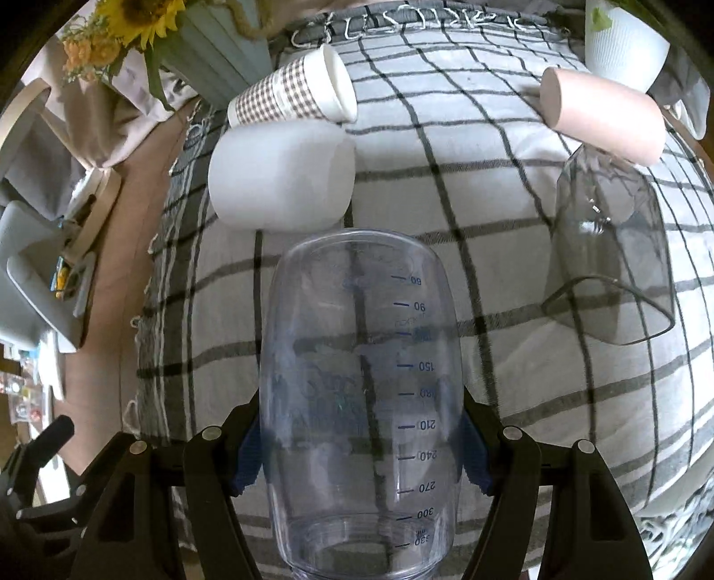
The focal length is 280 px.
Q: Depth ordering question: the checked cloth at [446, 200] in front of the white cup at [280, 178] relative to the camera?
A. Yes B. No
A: B
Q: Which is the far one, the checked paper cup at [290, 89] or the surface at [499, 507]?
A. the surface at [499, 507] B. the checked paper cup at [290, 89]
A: B
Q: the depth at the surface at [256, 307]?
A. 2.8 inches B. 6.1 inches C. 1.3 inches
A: B
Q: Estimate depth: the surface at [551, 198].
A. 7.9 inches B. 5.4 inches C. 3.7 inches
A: B
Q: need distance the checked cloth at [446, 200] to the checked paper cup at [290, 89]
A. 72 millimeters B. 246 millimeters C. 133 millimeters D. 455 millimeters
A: C
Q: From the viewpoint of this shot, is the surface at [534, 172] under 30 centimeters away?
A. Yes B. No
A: A
